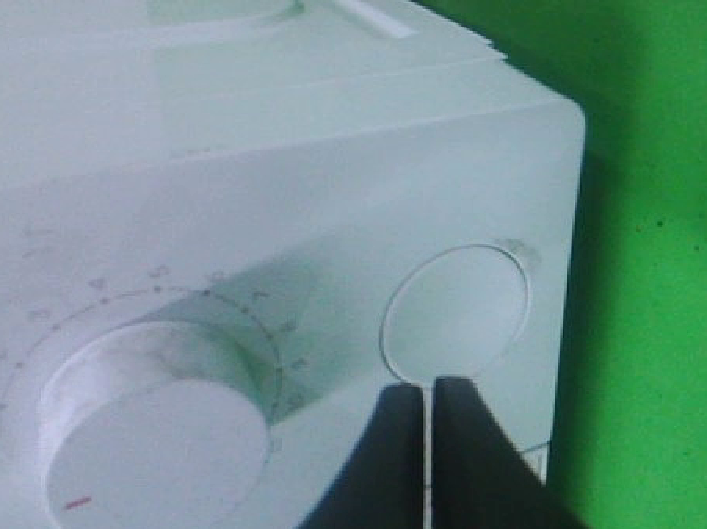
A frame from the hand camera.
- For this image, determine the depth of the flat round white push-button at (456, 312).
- 15.5 cm
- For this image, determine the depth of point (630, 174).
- 16.8 cm
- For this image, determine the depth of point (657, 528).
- 18.2 cm
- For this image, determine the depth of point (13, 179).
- 12.3 cm
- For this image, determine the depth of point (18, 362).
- 13.3 cm
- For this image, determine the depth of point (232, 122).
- 14.5 cm
